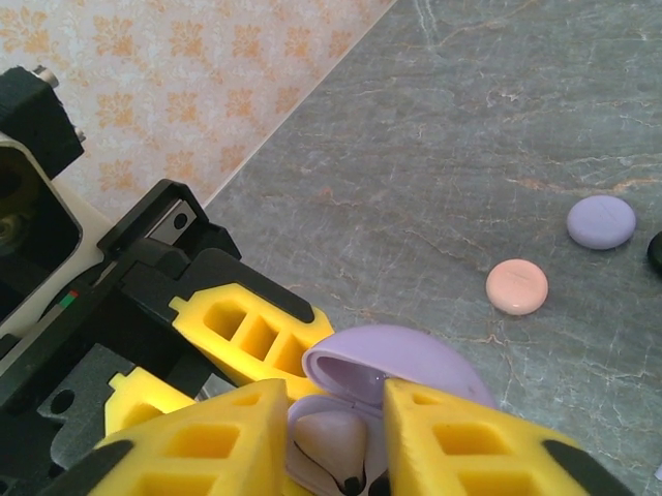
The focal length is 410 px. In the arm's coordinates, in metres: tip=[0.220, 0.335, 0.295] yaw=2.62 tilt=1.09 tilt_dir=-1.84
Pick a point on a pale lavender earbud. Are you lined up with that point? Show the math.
Pale lavender earbud: pixel (327, 442)
Going straight down, the gripper lands at: (343, 399)
Offset right in the picture ≈ -0.005 m
Offset up in the picture ≈ -0.010 m
Picture right, in the arm's axes = (cos(yaw), sin(yaw)) = (cos(2.62), sin(2.62)) = (-0.867, 0.498)
Picture up, in the arm's axes = (-sin(yaw), cos(yaw)) = (-0.498, -0.867)
Move = offset right × picture right + offset up × picture up = -0.005 × (-0.867, 0.498) + (-0.010) × (-0.498, -0.867) = (0.009, 0.006) m
Target = tip + move = (0.220, 0.335) + (0.009, 0.006) = (0.229, 0.341) m
Length of the move = √(0.009² + 0.006²) = 0.011 m
Lined up (within 0.02 m)? 0.011 < 0.02, so yes
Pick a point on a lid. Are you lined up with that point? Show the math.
Lid: pixel (414, 362)
Going straight down, the gripper lands at: (343, 399)
Offset right in the picture ≈ 0.019 m
Offset up in the picture ≈ 0.004 m
Picture right, in the arm's axes = (cos(yaw), sin(yaw)) = (cos(2.62), sin(2.62)) = (-0.867, 0.498)
Picture up, in the arm's axes = (-sin(yaw), cos(yaw)) = (-0.498, -0.867)
Move = offset right × picture right + offset up × picture up = 0.019 × (-0.867, 0.498) + 0.004 × (-0.498, -0.867) = (-0.018, 0.006) m
Target = tip + move = (0.220, 0.335) + (-0.018, 0.006) = (0.202, 0.341) m
Length of the move = √((-0.018)² + 0.006²) = 0.019 m
Lined up (within 0.02 m)? 0.019 < 0.02, so yes
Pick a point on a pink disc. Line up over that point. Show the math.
Pink disc: pixel (516, 286)
Going straight down, the gripper lands at: (343, 399)
Offset right in the picture ≈ 0.045 m
Offset up in the picture ≈ 0.134 m
Picture right, in the arm's axes = (cos(yaw), sin(yaw)) = (cos(2.62), sin(2.62)) = (-0.867, 0.498)
Picture up, in the arm's axes = (-sin(yaw), cos(yaw)) = (-0.498, -0.867)
Move = offset right × picture right + offset up × picture up = 0.045 × (-0.867, 0.498) + 0.134 × (-0.498, -0.867) = (-0.106, -0.094) m
Target = tip + move = (0.220, 0.335) + (-0.106, -0.094) = (0.114, 0.241) m
Length of the move = √((-0.106)² + (-0.094)²) = 0.142 m
Lined up to begin with (within 0.02 m)? 0.142 ≥ 0.02, so no
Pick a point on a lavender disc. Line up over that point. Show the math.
Lavender disc: pixel (601, 221)
Going straight down, the gripper lands at: (343, 399)
Offset right in the picture ≈ 0.123 m
Offset up in the picture ≈ 0.177 m
Picture right, in the arm's axes = (cos(yaw), sin(yaw)) = (cos(2.62), sin(2.62)) = (-0.867, 0.498)
Picture up, in the arm's axes = (-sin(yaw), cos(yaw)) = (-0.498, -0.867)
Move = offset right × picture right + offset up × picture up = 0.123 × (-0.867, 0.498) + 0.177 × (-0.498, -0.867) = (-0.195, -0.092) m
Target = tip + move = (0.220, 0.335) + (-0.195, -0.092) = (0.025, 0.243) m
Length of the move = √((-0.195)² + (-0.092)²) = 0.216 m
Lined up to begin with (within 0.02 m)? 0.216 ≥ 0.02, so no
